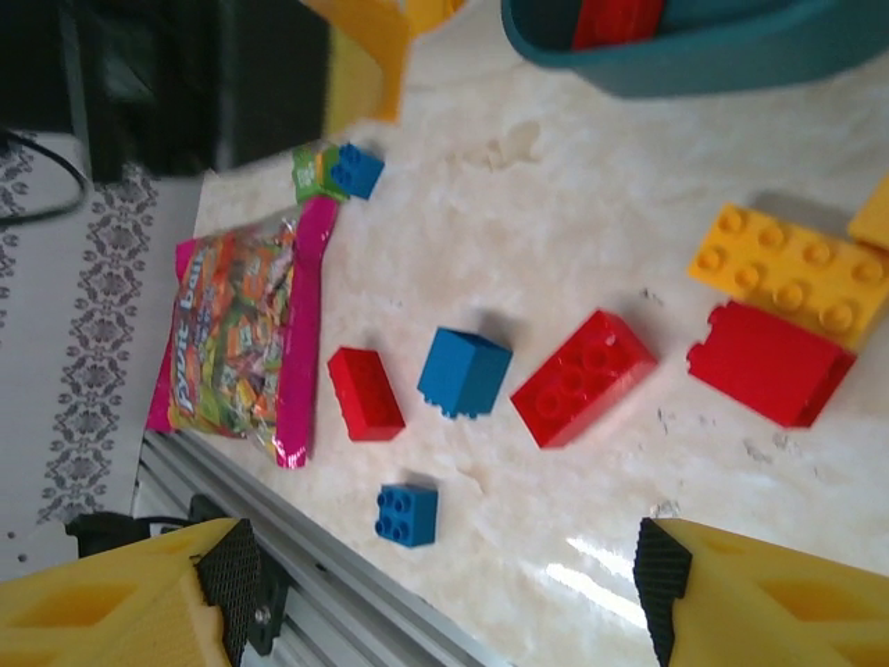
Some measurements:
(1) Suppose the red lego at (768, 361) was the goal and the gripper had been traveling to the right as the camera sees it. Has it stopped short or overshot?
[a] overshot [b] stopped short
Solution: [b] stopped short
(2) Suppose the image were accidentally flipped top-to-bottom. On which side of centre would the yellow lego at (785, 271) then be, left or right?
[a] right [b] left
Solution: [a] right
